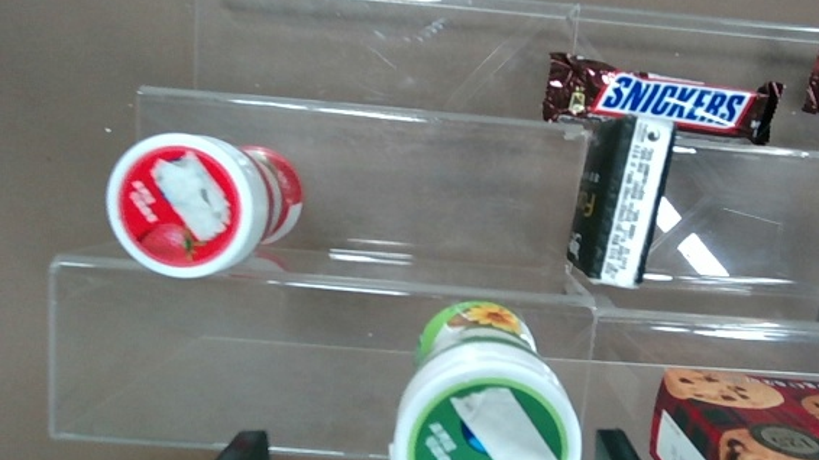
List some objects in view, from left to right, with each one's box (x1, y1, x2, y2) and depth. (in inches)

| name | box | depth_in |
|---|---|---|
| red white plastic jar | [107, 133, 302, 278] | 8.1 |
| Snickers bar | [543, 52, 783, 145] | 13.2 |
| black small box | [567, 116, 676, 288] | 9.4 |

